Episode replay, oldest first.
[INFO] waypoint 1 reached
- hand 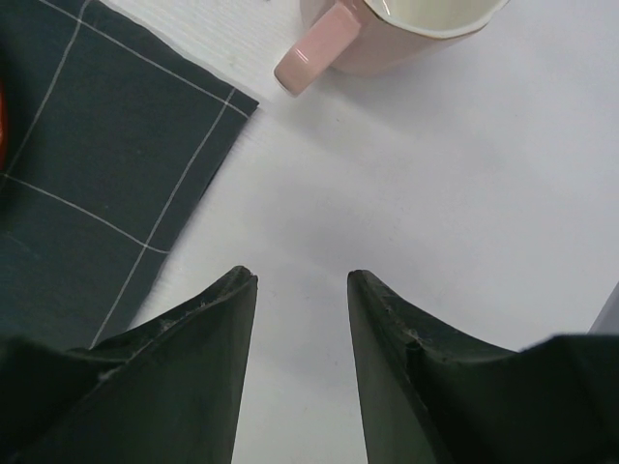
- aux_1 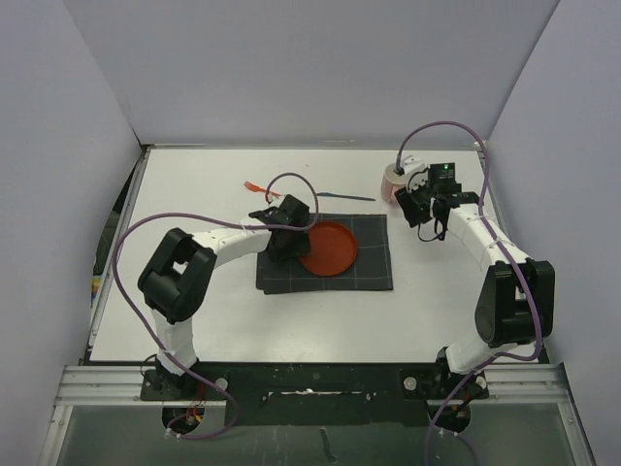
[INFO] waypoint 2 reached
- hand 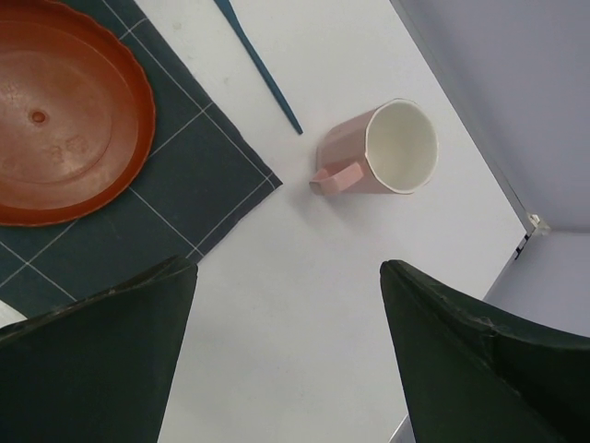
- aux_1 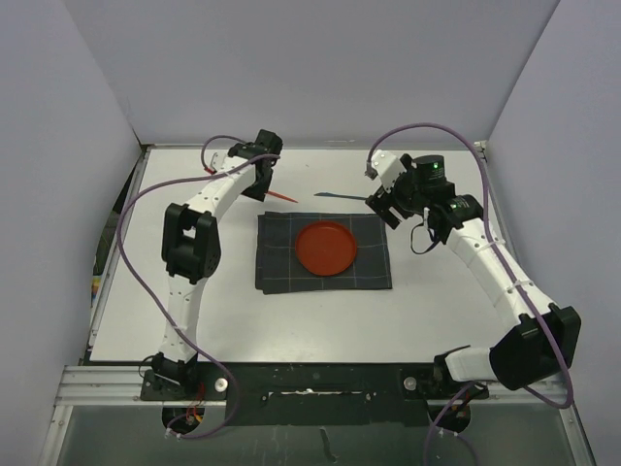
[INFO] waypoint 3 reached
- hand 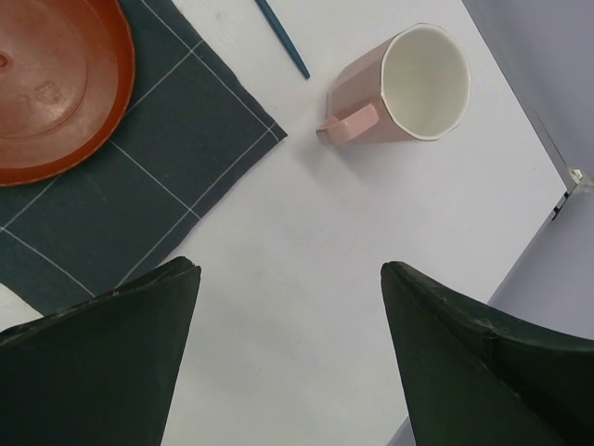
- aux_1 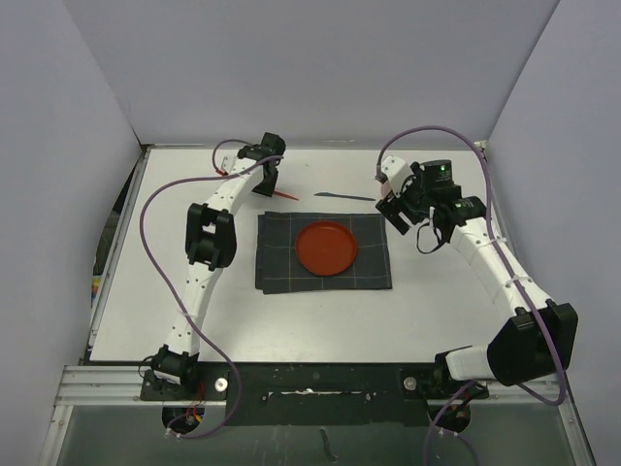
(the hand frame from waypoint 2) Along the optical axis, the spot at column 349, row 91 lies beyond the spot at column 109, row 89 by 0.117 metres.
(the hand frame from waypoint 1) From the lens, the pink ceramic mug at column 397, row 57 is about 0.176 metres away.
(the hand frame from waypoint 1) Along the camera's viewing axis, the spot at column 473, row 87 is 0.273 metres out.
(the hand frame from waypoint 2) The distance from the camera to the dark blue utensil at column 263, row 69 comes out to 0.375 metres.
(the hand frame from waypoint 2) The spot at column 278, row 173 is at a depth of 0.388 metres.
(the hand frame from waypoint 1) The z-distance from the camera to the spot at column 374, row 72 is 0.213 metres.
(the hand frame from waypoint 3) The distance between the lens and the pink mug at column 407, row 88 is 0.323 metres.
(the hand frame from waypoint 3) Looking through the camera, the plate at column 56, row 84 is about 0.263 metres away.
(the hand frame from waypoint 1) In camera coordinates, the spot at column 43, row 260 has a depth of 0.223 metres.
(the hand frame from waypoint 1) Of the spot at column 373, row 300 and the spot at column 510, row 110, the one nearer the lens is the spot at column 373, row 300.
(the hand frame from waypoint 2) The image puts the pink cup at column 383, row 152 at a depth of 0.382 metres.
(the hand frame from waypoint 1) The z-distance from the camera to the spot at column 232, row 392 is 0.108 metres.
